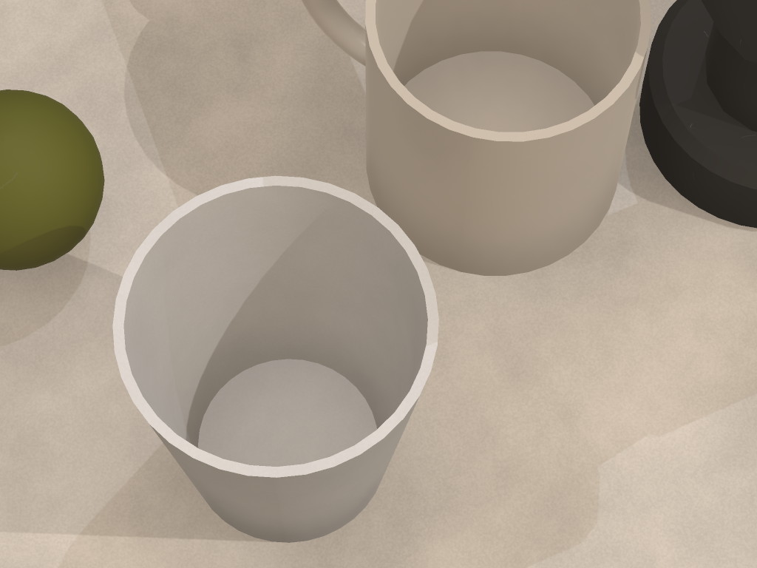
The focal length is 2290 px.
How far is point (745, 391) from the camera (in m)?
0.723
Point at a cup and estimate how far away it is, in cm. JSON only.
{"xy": [278, 349], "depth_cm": 71.7}
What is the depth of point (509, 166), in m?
0.666
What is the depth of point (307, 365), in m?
0.721
